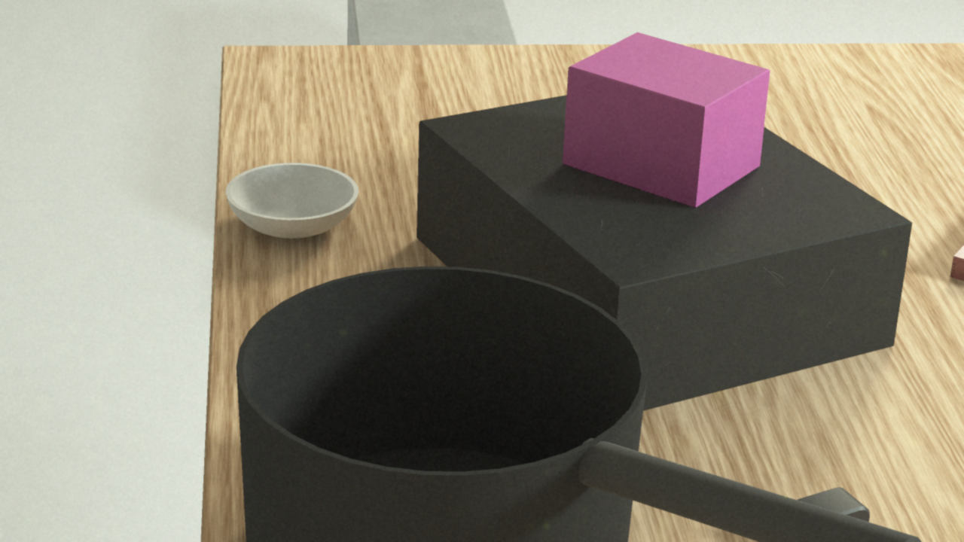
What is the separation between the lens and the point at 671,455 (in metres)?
1.122

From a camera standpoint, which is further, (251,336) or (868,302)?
(868,302)

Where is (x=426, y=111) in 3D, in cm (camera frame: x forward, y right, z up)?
(154.0, -4.3, 12.3)

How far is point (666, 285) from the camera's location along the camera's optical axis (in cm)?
112.8

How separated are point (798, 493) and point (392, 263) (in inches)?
13.56

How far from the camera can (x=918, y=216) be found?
140.5 centimetres

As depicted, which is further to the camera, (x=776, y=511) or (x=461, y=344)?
(x=461, y=344)

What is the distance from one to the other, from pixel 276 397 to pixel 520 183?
0.851ft

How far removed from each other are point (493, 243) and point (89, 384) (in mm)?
1627

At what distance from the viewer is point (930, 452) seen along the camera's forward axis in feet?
3.719

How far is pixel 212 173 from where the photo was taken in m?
3.380

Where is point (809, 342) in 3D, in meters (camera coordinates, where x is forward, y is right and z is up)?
(1.202, 0.197, -0.043)

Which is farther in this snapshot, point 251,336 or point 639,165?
point 639,165

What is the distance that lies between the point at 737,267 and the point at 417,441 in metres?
0.209

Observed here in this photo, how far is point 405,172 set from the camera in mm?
1441

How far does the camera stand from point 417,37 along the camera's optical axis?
318.3 cm

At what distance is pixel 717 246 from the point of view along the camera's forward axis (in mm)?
1161
